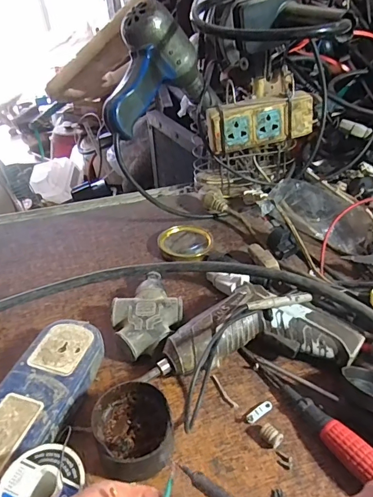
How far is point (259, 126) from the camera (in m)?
0.497
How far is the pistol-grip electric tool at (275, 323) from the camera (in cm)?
36.1
